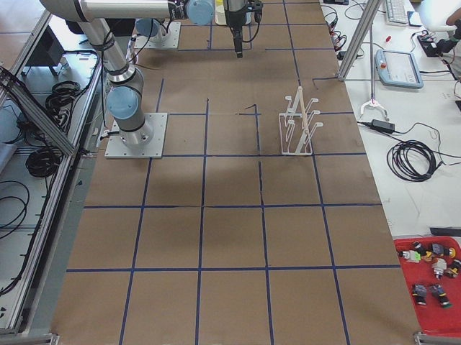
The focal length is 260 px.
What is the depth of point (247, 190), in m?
1.097
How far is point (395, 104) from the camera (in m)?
1.420
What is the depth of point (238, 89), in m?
1.387
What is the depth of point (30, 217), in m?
1.731
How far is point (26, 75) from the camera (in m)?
2.393
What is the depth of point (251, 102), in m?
1.340
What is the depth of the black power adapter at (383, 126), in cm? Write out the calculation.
Actual size ~ 10.9 cm
Endpoints: (372, 123), (394, 128)
Size in pixels = sqrt((394 - 372)**2 + (128 - 123)**2) = 23 px
Distance = focal length * actual size / size in pixels = 260 * 10.9 / 23 = 123.2 cm
